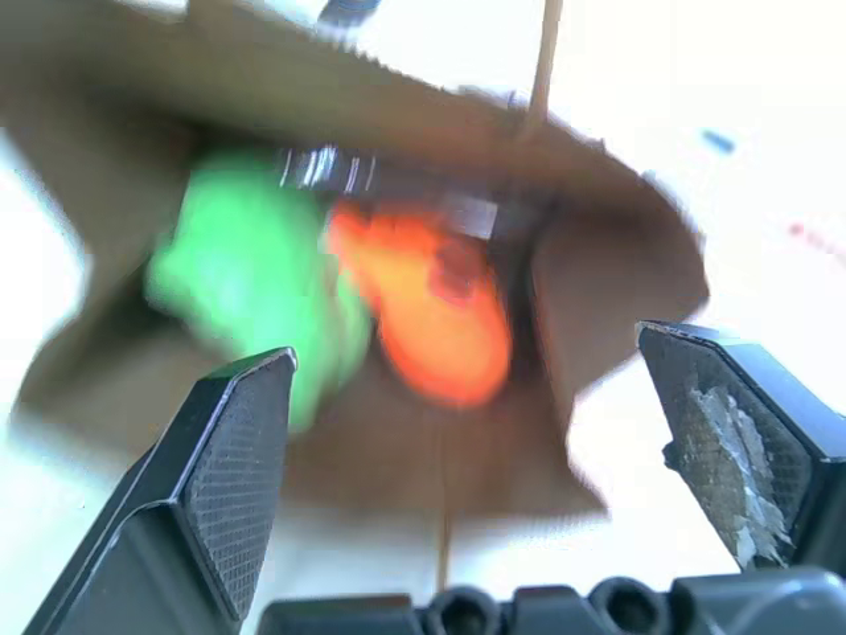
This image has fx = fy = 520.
1. Need the orange plush toy at column 424, row 278's length.
Roughly 8.9 cm
2. Would you mind estimating how wide the orange plush toy at column 424, row 278 is?
Roughly 5.1 cm
3. The green toy at column 242, row 270 and the orange plush toy at column 424, row 278: distance?
Roughly 7.1 cm
